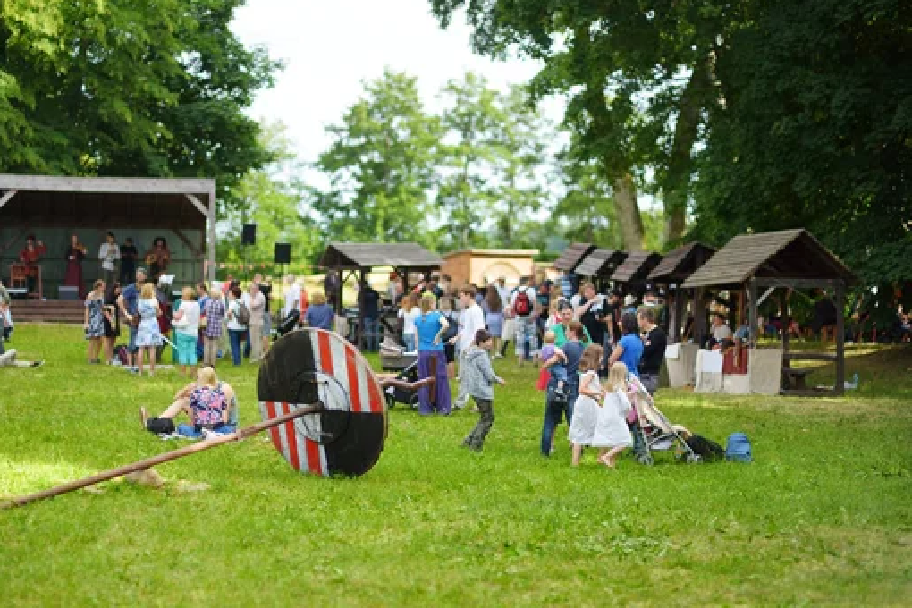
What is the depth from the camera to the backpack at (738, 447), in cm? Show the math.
Edge pixels: (738, 432), (738, 461)
Actual size across the line of sight ≈ 32.5 cm
Size in pixels = 461 - 432 = 29 px
Focal length ≈ 1510 px
Distance from the camera = focal length · actual size / size in pixels = 1510 · 32.5 / 29 = 1692.2 cm
